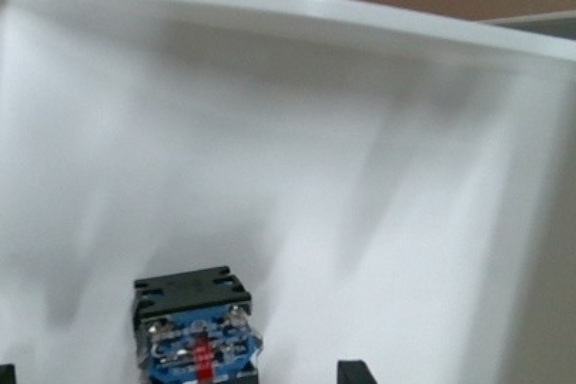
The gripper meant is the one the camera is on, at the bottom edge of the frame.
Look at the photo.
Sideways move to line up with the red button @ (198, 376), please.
Right by 6mm.

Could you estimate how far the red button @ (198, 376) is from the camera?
162mm.

